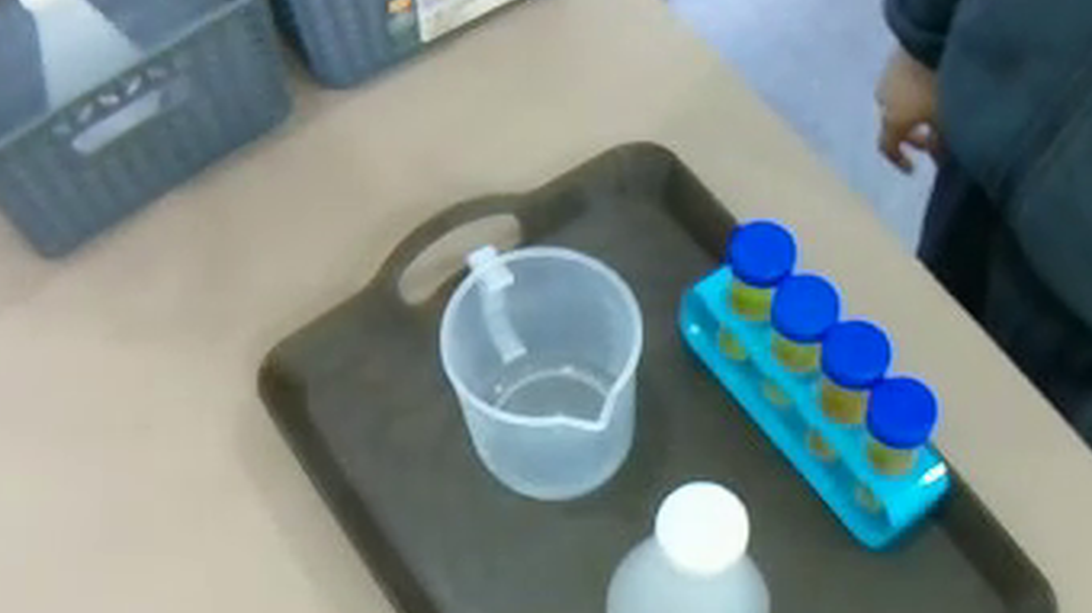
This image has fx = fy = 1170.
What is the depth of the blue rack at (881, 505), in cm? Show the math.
Actual size ≈ 17.6 cm
Edge pixels: (689, 289), (921, 521)
Size in the image = sqrt((921 - 689)^2 + (521 - 289)^2) = 328 px
Distance from the camera = focal length * actual size / size in the image = 1170 * 17.6 / 328 = 62.8 cm
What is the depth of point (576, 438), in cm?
53.7
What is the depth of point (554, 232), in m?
0.698
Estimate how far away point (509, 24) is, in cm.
76.6
